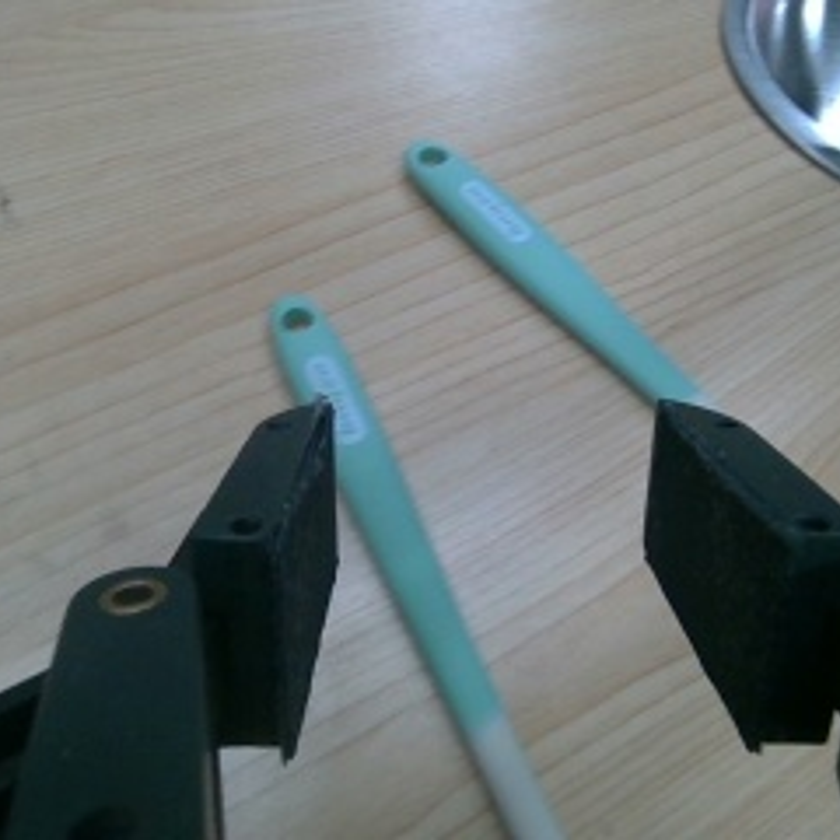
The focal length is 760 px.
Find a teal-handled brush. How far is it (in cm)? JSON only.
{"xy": [320, 376], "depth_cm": 17.4}
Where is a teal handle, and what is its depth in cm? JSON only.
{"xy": [481, 211], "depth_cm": 20.0}
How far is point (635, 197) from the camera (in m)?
0.217
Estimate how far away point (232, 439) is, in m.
0.174
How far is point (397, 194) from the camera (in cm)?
21.1
